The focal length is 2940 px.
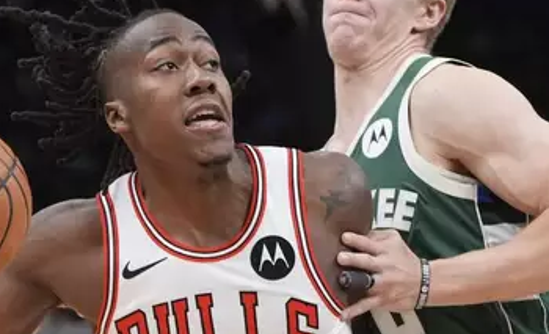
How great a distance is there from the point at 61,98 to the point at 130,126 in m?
0.69

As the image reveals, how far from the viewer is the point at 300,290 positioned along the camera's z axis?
646 cm

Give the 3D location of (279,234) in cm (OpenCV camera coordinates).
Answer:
(1, 15, 655)

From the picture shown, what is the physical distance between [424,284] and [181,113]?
66 cm

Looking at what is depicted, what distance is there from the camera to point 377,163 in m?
7.17

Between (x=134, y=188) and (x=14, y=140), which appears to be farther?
(x=14, y=140)

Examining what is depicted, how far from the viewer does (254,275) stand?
6.46 m

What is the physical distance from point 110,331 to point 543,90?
849 inches

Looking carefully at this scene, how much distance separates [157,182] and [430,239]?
71 cm

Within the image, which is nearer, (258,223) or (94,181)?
(258,223)

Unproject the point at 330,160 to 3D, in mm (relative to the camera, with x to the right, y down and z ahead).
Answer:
(129, -15, 6836)

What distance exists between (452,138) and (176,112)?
73cm

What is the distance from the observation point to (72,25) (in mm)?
7328

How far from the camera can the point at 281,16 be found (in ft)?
92.7

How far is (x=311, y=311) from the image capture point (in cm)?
645

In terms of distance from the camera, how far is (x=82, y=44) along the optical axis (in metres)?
7.35

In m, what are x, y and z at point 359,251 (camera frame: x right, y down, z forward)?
(0.19, 0.19, 6.54)

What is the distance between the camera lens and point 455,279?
21.3ft

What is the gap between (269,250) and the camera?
21.4 feet

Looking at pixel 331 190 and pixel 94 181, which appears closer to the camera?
pixel 331 190

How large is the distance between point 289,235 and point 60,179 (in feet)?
57.8
